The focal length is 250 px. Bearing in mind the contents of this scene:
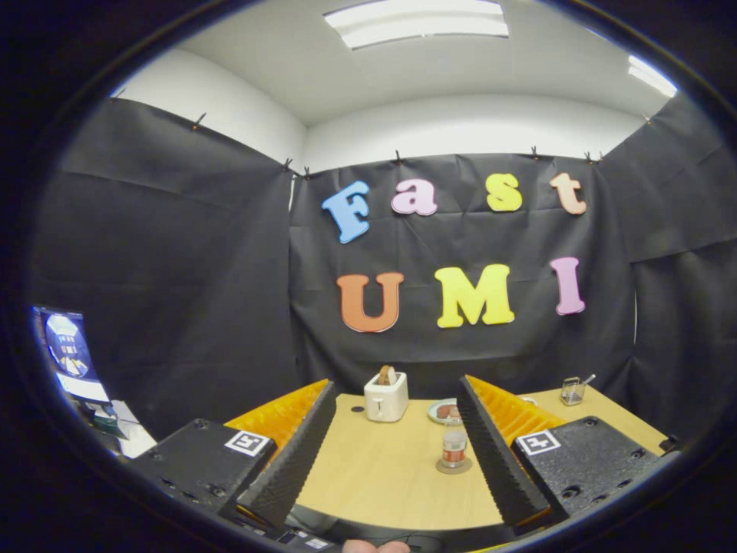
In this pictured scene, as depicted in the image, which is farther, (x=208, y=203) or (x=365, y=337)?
(x=365, y=337)

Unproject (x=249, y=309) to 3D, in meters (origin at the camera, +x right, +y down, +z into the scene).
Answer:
(-0.527, 0.164, 0.992)

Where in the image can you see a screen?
[71,353]

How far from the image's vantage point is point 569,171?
0.925 meters

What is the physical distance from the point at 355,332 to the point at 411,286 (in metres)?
0.354

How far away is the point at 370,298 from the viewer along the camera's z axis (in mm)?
1140

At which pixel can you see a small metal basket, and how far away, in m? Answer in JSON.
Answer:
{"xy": [573, 390], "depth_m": 0.599}

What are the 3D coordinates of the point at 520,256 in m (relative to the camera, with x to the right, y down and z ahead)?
(0.696, -0.107, 0.980)

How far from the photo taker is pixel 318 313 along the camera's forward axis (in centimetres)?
116.4

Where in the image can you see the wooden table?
(389, 476)

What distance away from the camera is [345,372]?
1.086m

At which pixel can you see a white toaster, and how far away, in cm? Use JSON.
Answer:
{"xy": [386, 395], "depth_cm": 74.1}

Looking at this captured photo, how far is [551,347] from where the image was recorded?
850mm

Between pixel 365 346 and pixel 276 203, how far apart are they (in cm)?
94.7

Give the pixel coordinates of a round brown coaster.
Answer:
(454,466)

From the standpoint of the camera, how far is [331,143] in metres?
1.707

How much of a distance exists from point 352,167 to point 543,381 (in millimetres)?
1665

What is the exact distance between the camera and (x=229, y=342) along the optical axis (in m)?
0.874

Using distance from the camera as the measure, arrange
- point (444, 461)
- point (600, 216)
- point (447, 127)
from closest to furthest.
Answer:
point (444, 461) → point (600, 216) → point (447, 127)

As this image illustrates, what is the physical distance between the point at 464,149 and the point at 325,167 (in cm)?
98.7

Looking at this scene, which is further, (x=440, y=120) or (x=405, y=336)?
(x=440, y=120)

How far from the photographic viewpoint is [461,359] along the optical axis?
97.0cm
